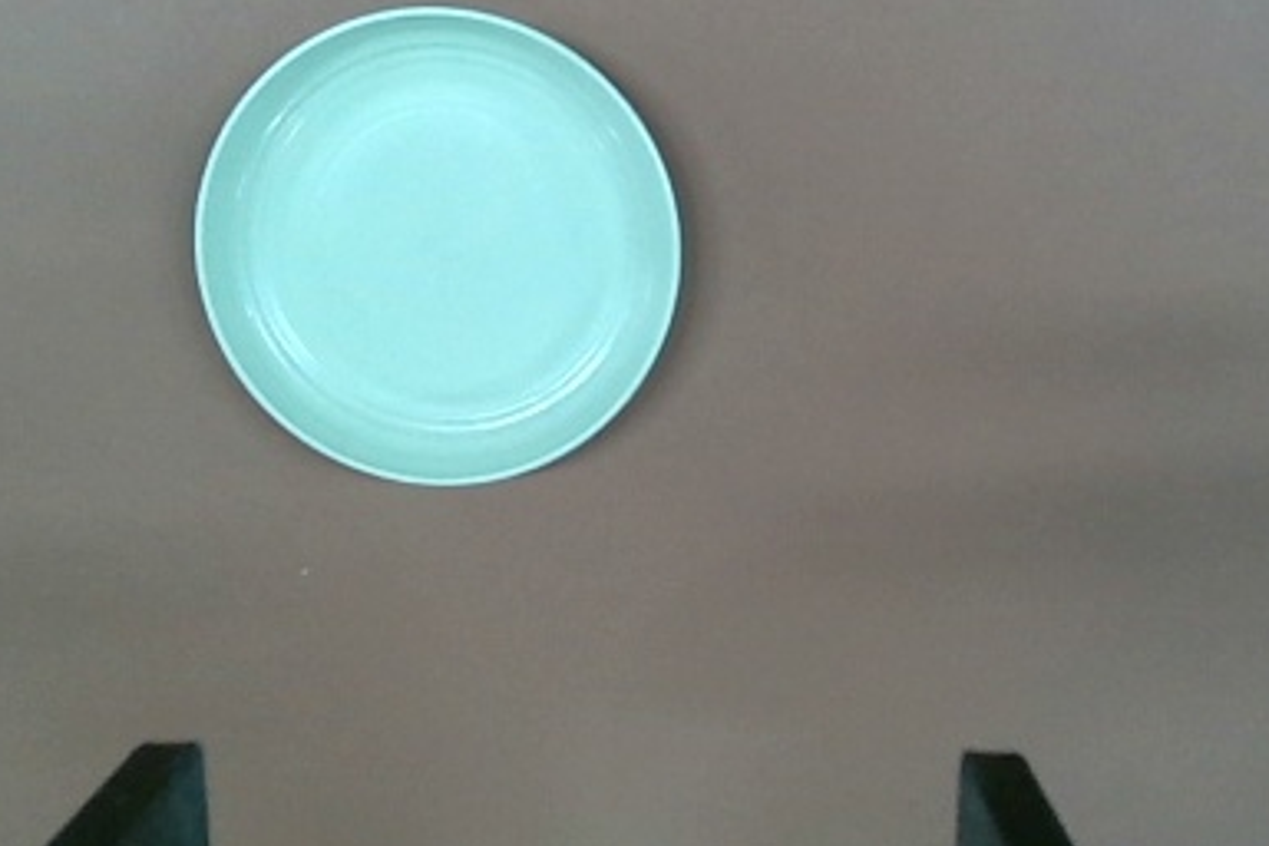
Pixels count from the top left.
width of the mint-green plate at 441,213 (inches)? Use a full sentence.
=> Measured across, the mint-green plate at 441,213 comes to 7.8 inches.
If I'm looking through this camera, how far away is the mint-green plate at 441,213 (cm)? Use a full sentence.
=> Relative to the camera, the mint-green plate at 441,213 sits at a depth of 54.1 centimeters.
